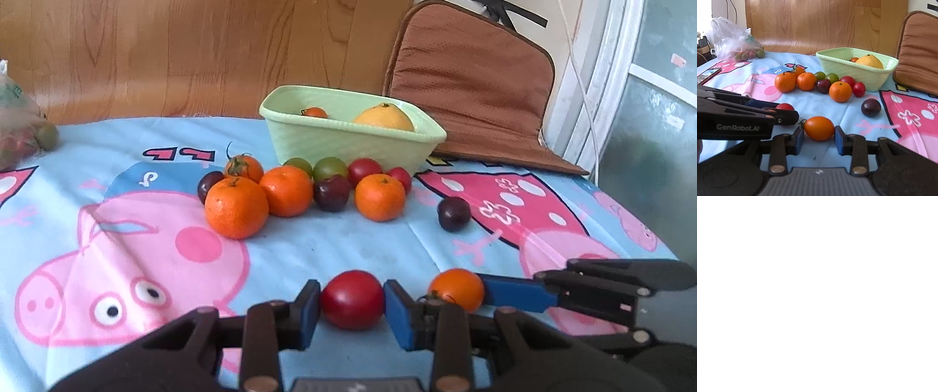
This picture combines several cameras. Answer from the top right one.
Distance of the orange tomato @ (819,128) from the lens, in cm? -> Roughly 13.5 cm.
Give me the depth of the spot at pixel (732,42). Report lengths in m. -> About 0.428 m from the camera.
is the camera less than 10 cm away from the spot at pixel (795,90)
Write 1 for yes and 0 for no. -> 0
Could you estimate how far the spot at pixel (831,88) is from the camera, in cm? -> 23.1 cm or so.
